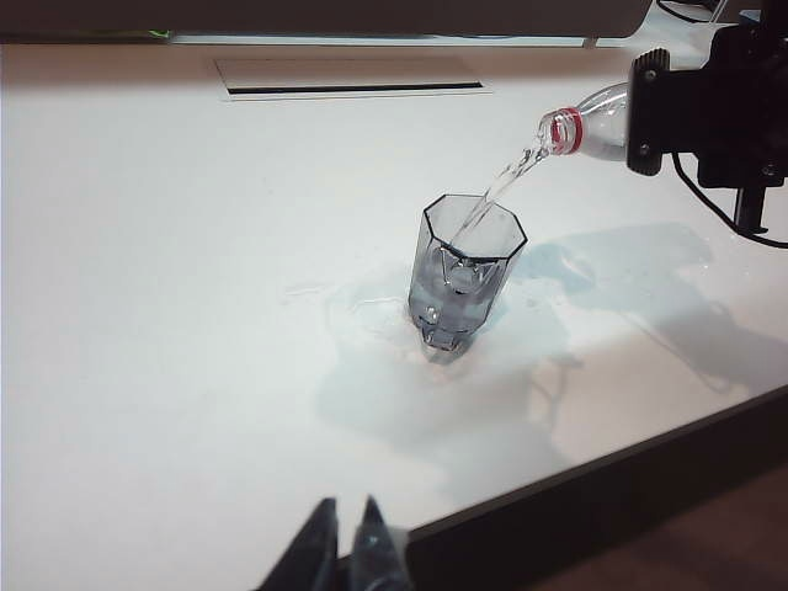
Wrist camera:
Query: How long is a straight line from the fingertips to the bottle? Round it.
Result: About 40 centimeters.
